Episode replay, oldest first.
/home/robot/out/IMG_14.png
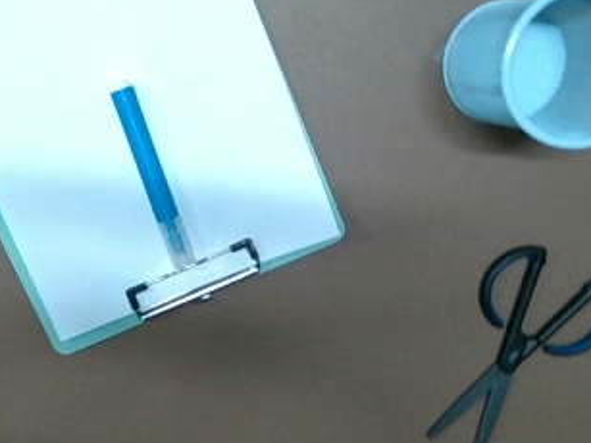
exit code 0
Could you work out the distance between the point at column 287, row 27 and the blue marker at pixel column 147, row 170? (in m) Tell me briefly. ~0.132 m
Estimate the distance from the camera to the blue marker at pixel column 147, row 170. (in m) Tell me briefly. 0.488 m.
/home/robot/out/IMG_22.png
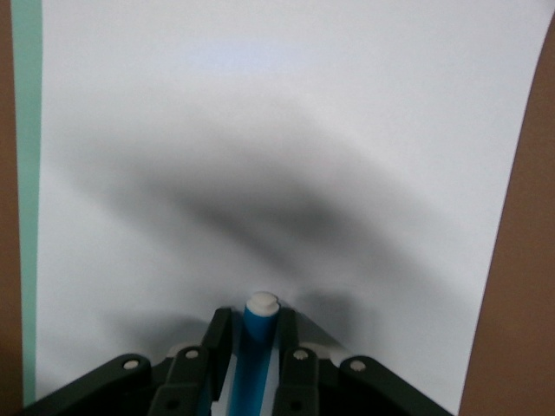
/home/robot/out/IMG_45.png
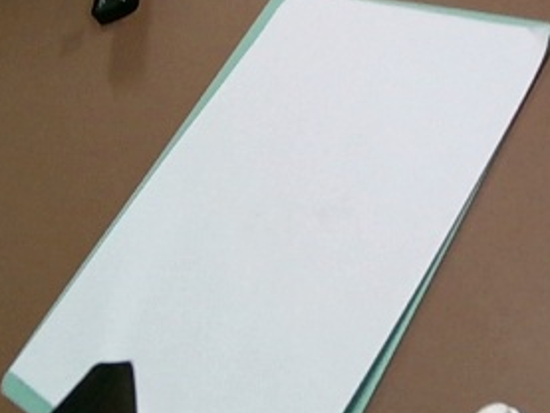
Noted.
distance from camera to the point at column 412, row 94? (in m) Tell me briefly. Its depth is about 0.428 m.
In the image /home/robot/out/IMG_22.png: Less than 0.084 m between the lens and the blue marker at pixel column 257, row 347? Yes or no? No.
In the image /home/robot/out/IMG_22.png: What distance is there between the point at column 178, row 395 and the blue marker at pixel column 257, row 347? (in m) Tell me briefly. About 0.061 m apart.
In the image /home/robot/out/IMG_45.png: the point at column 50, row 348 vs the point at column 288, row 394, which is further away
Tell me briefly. The point at column 50, row 348, I'd say.
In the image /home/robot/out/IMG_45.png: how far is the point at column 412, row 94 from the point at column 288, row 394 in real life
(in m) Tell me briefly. It comes to 0.173 m.
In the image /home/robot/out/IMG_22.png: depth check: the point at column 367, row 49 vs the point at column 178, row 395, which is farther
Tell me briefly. The point at column 367, row 49 is deeper.
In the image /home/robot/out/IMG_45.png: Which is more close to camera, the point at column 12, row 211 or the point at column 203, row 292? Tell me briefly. The point at column 203, row 292, I think.
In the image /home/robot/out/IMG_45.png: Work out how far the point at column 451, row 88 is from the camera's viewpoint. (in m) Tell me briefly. The point at column 451, row 88 sits about 0.414 m away.
